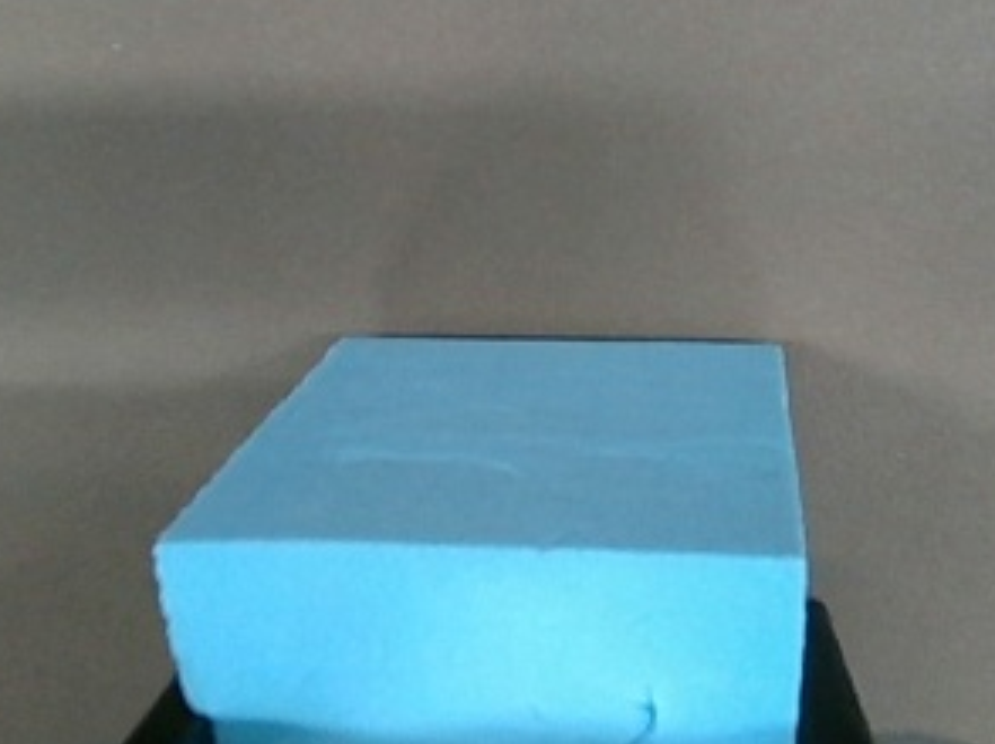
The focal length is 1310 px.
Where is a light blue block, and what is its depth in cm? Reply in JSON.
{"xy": [482, 600], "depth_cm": 12.0}
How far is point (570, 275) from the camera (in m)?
0.180
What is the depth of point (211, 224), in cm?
18.4
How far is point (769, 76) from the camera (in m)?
0.173
